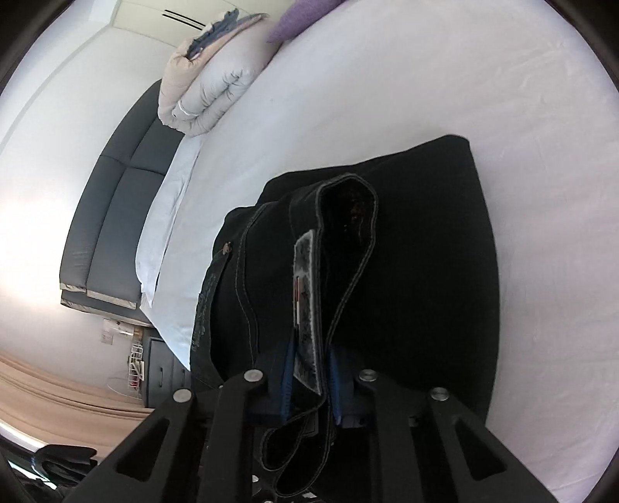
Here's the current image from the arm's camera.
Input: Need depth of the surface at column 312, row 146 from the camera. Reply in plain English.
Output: The depth of the surface at column 312, row 146 is 8.8in.
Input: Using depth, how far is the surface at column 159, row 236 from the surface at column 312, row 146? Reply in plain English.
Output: The estimated distance from the surface at column 312, row 146 to the surface at column 159, row 236 is 40.7in.
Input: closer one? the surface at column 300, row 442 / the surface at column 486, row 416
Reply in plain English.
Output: Between the surface at column 486, row 416 and the surface at column 300, row 442, the nearer to the camera turns out to be the surface at column 486, row 416.
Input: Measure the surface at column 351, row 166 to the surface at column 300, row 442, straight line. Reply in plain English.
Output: The direct distance between the surface at column 351, row 166 and the surface at column 300, row 442 works out to 7.0in.
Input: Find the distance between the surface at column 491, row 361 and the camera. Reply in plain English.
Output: From where the picture was taken, the surface at column 491, row 361 is about 2.8in away.
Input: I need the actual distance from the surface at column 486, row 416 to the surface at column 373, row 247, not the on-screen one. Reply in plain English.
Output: The segment joining the surface at column 486, row 416 and the surface at column 373, row 247 has a length of 4.0in.
